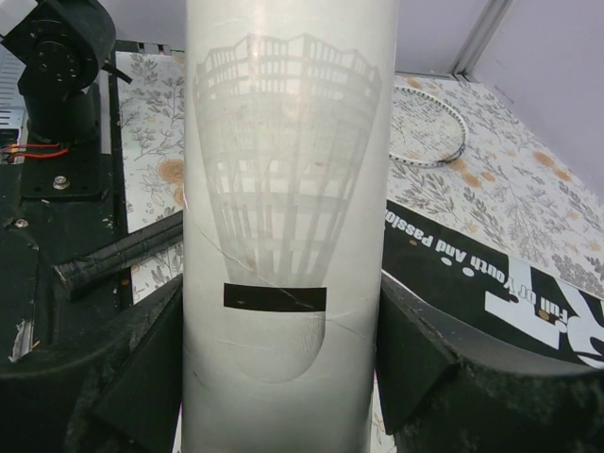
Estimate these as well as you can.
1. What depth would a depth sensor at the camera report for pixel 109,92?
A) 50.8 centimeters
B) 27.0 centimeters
A
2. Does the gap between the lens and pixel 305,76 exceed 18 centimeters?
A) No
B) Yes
A
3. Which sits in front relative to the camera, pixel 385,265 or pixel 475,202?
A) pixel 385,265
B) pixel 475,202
A
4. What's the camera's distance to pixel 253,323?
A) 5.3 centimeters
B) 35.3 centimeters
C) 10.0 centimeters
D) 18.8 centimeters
C
